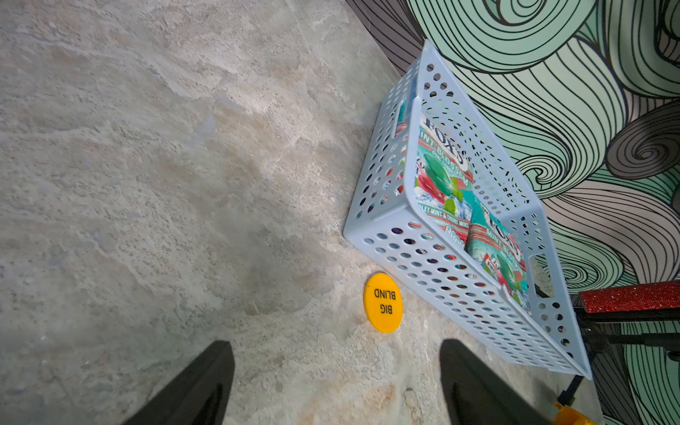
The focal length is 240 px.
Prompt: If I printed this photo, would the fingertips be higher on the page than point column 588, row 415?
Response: yes

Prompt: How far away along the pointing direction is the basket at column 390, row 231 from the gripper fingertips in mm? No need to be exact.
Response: approx. 95mm

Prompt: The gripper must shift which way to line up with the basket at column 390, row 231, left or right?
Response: right

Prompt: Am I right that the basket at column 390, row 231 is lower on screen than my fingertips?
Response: no

